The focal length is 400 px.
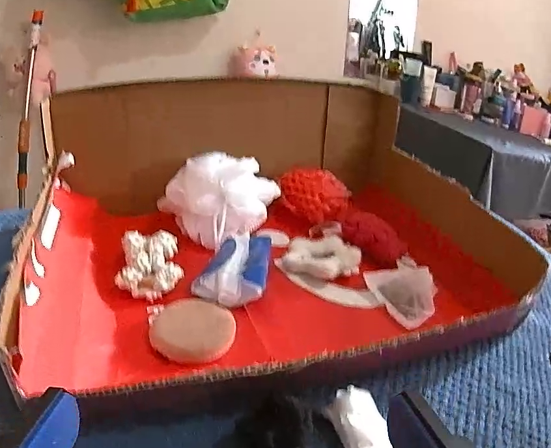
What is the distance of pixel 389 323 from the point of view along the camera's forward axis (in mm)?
281

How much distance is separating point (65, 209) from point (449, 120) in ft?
3.822

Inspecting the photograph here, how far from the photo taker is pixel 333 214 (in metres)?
0.389

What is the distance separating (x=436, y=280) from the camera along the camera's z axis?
0.340 m

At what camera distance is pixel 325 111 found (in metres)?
0.426

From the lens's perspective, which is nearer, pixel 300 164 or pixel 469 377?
pixel 469 377

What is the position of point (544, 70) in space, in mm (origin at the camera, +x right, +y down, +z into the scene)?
(1410, -845, 1649)

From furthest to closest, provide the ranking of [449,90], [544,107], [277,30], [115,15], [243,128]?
[544,107] > [449,90] > [277,30] > [115,15] > [243,128]

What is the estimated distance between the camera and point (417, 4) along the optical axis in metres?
1.354

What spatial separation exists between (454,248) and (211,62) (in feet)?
3.683

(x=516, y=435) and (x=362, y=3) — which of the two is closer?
(x=516, y=435)

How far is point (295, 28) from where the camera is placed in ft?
4.207

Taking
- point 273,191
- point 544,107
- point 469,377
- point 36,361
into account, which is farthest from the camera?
point 544,107

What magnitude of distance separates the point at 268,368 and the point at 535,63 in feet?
7.120

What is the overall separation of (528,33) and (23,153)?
219.6 cm

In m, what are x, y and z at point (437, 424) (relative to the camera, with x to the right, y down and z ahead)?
(0.040, 0.046, 0.082)

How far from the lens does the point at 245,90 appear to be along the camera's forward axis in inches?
15.23

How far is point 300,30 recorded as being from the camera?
129.0cm

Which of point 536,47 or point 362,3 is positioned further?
point 536,47

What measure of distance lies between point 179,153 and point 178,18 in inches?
36.21

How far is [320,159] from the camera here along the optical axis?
449mm

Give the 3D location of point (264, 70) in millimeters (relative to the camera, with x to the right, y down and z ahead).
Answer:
(-27, -497, 1234)

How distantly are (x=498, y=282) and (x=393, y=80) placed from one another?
1.248 meters
